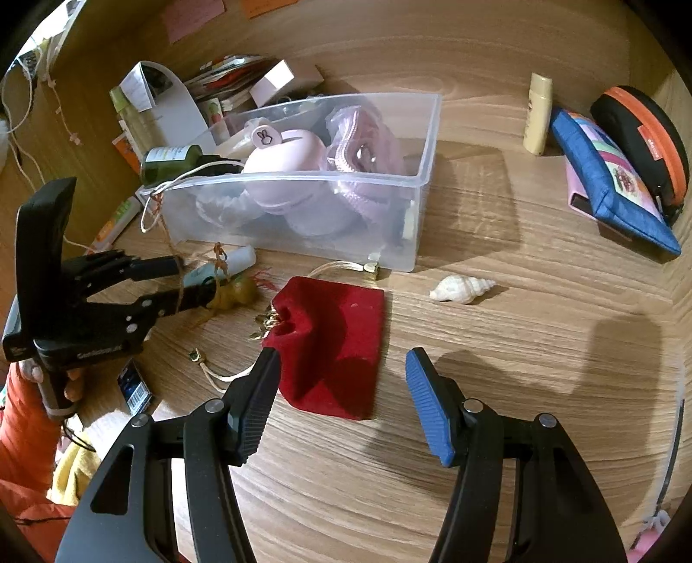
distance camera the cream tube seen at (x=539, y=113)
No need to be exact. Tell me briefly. 7 inches, roughly.
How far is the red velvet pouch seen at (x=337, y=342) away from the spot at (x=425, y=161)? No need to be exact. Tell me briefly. Roughly 4 inches.
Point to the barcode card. (x=136, y=388)
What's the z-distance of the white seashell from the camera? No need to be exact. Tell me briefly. Its depth is about 6 inches.
